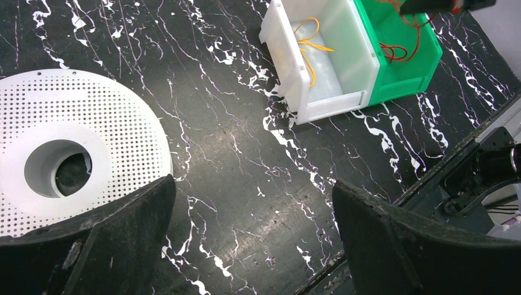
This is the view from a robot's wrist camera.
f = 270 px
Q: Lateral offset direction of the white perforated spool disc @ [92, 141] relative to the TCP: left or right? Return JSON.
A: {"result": "left"}
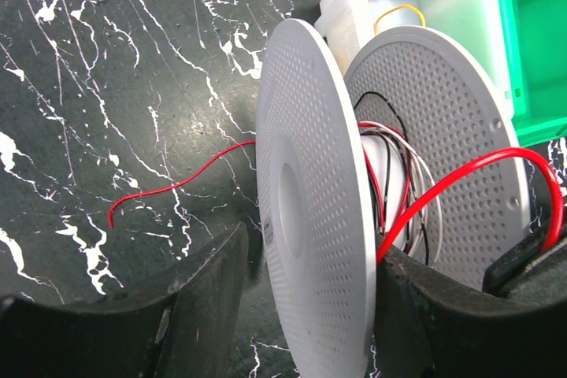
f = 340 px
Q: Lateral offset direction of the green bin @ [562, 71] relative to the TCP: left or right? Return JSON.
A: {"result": "right"}
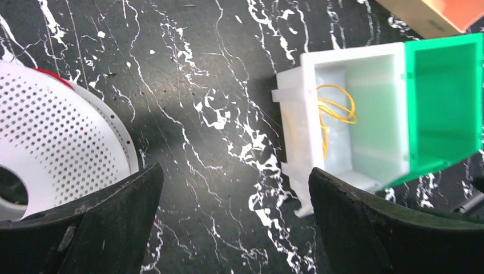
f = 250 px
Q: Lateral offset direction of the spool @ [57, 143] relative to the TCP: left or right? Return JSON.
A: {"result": "left"}
